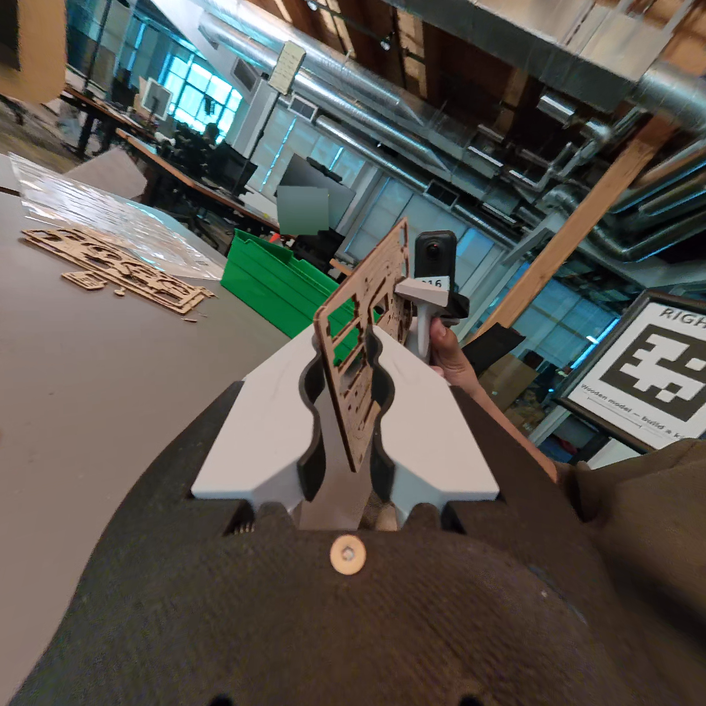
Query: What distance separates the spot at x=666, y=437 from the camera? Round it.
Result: The distance from the camera to the spot at x=666, y=437 is 55 centimetres.
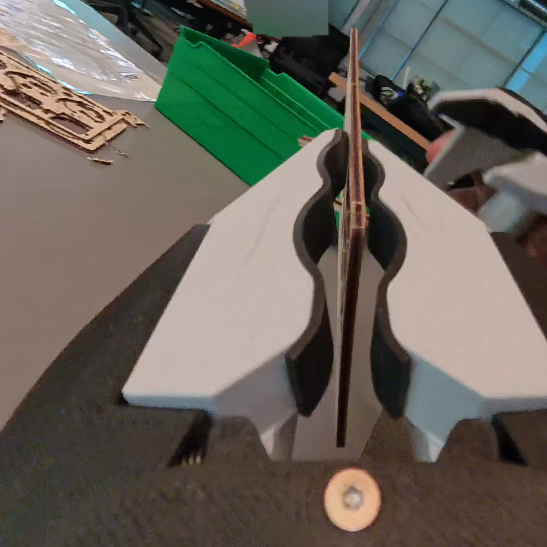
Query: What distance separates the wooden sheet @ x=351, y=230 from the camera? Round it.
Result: The distance from the camera to the wooden sheet @ x=351, y=230 is 12 centimetres.
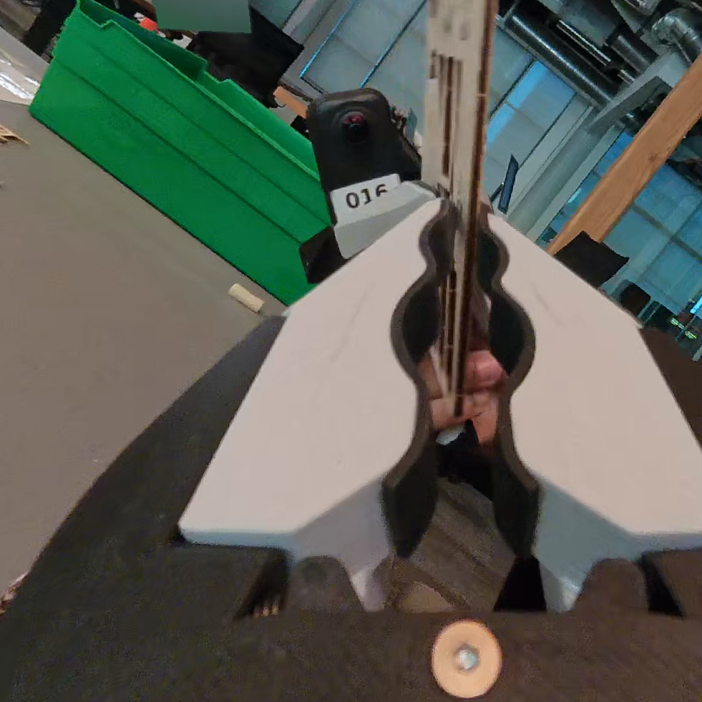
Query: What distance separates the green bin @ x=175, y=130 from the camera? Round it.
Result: The distance from the camera to the green bin @ x=175, y=130 is 47 centimetres.
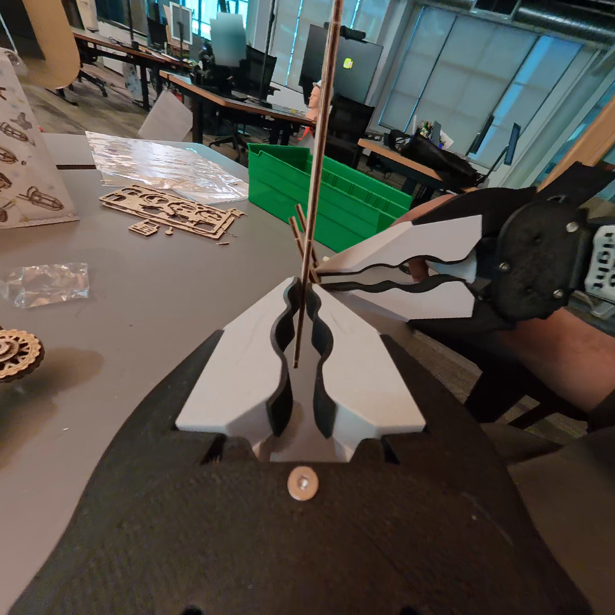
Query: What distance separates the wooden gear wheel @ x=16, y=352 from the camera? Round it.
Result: The distance from the camera to the wooden gear wheel @ x=16, y=352 is 16 centimetres.
